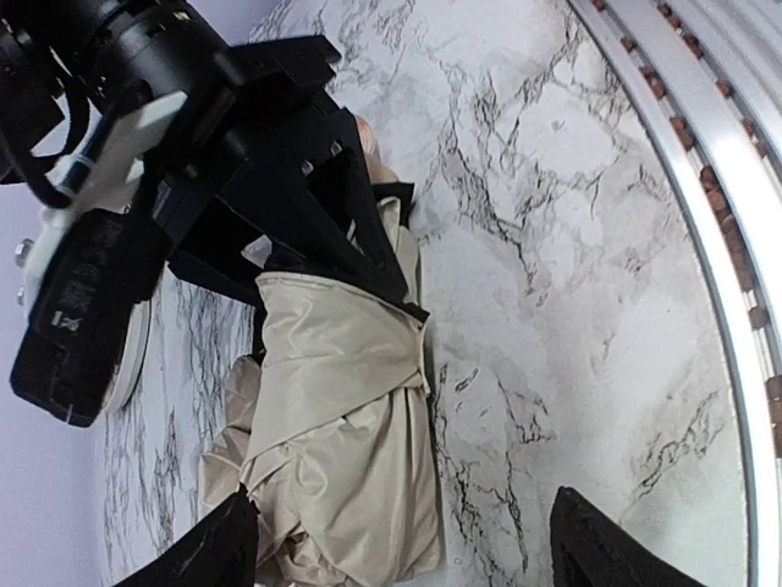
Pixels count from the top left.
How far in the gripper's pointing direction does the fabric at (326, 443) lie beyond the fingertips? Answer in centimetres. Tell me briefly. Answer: Looking down the gripper's axis, the fingertips are behind the fabric at (326, 443) by 2.5 cm.
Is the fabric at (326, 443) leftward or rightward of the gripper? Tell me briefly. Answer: With respect to the fingers, the fabric at (326, 443) is located on the left.
